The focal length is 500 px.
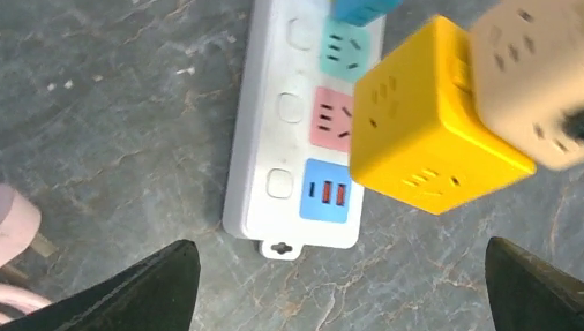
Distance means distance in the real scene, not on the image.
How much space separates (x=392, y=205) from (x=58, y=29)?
22.9 centimetres

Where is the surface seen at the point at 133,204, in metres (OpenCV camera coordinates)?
(-0.080, 0.020, 0.263)

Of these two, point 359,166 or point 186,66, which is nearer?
point 359,166

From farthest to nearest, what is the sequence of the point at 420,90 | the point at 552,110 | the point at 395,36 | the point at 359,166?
the point at 395,36, the point at 359,166, the point at 420,90, the point at 552,110

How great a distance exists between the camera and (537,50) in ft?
0.553

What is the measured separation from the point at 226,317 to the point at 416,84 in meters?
0.171

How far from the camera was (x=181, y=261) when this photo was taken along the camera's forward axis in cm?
13.7

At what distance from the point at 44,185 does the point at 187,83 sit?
0.285ft

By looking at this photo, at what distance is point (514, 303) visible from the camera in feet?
0.385

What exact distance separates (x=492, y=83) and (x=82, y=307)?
0.154 metres

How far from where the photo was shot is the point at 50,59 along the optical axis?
9.72 inches

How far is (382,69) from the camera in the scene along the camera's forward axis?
0.230 m

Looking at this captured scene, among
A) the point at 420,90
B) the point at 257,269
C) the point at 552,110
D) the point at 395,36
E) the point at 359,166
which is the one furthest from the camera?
the point at 395,36

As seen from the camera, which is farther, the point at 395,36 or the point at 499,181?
the point at 395,36

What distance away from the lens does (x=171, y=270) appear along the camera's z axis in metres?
0.129

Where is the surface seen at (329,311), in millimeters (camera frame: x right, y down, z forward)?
(25, 96, 322)

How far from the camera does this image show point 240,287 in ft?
0.957

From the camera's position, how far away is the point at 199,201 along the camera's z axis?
28.0 cm

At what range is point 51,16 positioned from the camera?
247mm

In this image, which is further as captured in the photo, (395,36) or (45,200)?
(395,36)

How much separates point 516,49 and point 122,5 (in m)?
0.191

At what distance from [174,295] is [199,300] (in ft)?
0.505

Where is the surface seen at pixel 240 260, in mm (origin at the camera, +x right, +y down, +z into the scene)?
(-29, 55, 292)
